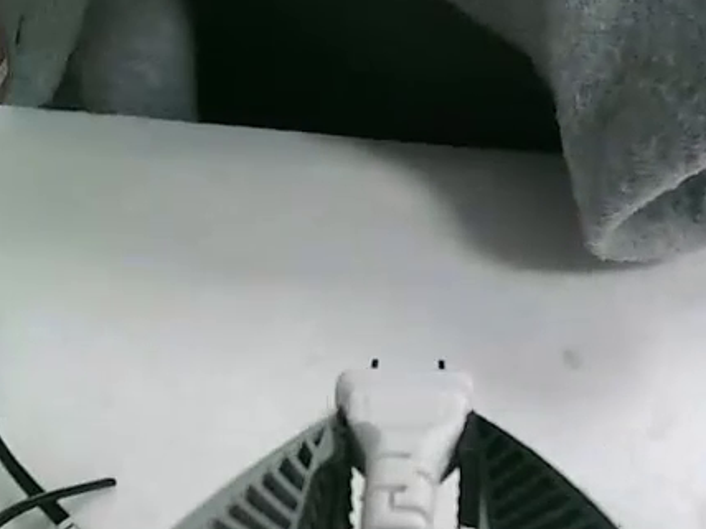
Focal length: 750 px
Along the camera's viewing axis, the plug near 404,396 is 5.0 in out.
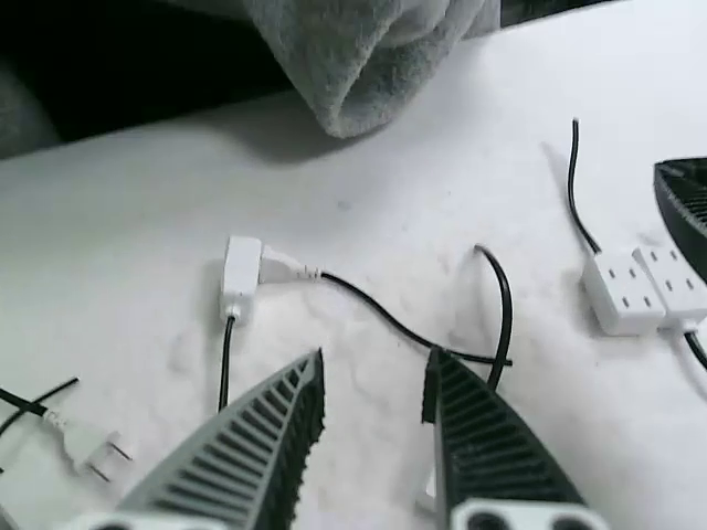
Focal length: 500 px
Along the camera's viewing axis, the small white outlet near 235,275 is 10.5 in out.
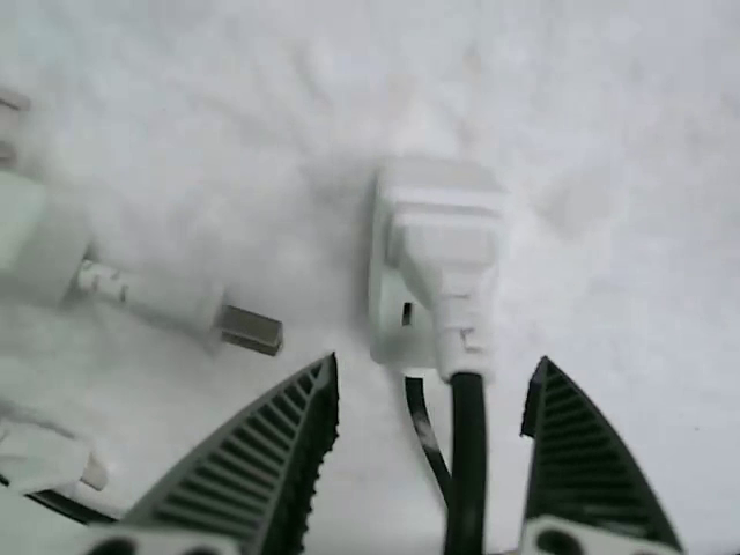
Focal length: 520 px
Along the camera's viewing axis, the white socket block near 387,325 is 5.2 in out.
